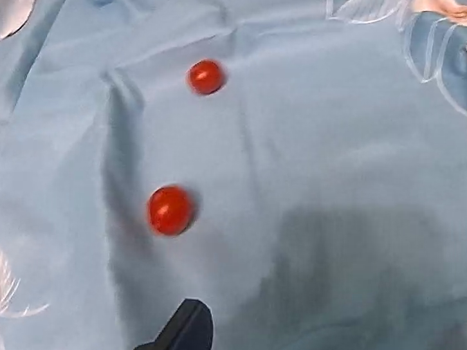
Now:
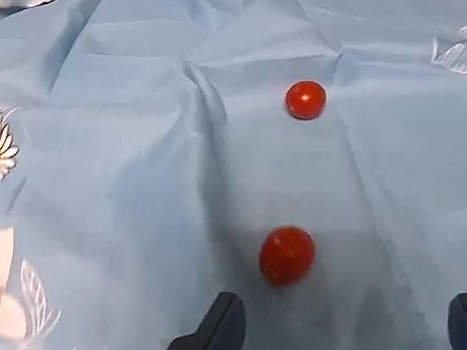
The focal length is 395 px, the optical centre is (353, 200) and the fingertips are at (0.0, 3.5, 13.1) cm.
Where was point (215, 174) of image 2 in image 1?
[121, 157]
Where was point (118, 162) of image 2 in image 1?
[57, 158]
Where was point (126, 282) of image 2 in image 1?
[63, 250]
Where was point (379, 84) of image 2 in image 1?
[280, 49]
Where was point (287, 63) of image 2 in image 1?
[187, 48]
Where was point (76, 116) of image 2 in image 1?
[29, 127]
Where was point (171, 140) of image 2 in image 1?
[88, 135]
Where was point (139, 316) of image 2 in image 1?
[71, 273]
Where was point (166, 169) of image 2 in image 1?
[86, 159]
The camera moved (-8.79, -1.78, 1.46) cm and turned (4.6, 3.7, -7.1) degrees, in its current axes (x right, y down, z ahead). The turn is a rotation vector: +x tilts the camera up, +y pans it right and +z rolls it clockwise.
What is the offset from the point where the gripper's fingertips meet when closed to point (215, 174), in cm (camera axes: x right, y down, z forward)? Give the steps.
In image 1: (121, 157)
Lens distortion: too large to triangulate
Depth ≈ 20.8 cm
Right of the camera ≈ -7.6 cm
Down from the camera ≈ -1.4 cm
From the fingertips = (right, down, depth) - fingertips = (-7.6, -1.4, 20.8) - (0.0, 3.5, 13.1) = (-7.6, -4.9, 7.7) cm
Between the fingers? no
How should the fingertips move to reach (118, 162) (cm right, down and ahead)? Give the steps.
In image 1: (57, 158)
Lens distortion: too large to triangulate
Depth ≈ 20.5 cm
Right of the camera ≈ -14.0 cm
Down from the camera ≈ -2.2 cm
From the fingertips = (right, down, depth) - fingertips = (-14.0, -2.2, 20.5) - (0.0, 3.5, 13.1) = (-14.0, -5.7, 7.4) cm
Between the fingers? no
